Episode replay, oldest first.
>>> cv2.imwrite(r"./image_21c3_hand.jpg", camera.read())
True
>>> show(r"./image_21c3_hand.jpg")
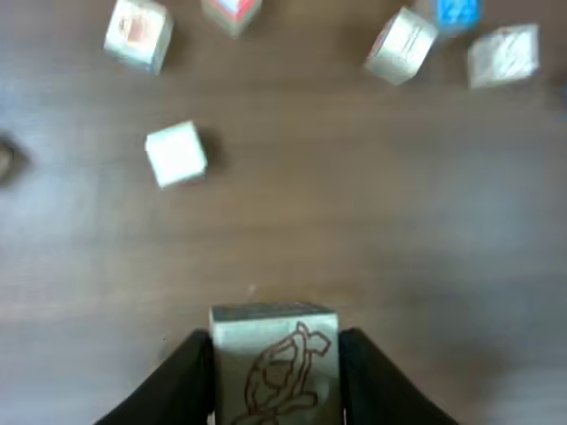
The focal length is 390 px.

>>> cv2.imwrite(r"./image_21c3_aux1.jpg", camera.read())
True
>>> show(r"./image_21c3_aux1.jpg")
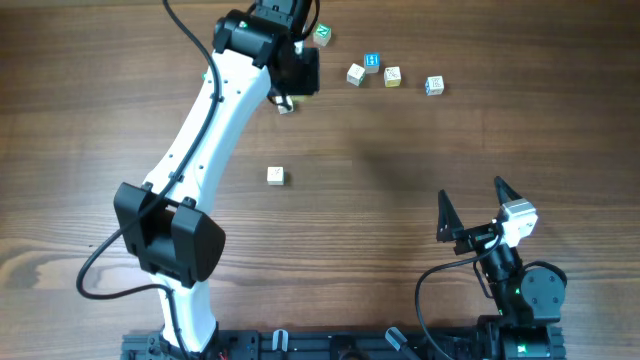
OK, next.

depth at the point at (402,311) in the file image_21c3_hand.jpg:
12 inches
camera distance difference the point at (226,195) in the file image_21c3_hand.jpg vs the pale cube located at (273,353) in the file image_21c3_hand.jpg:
8 inches
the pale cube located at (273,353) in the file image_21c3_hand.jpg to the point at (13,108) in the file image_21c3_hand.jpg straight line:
11 inches
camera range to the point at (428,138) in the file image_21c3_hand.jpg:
12 inches
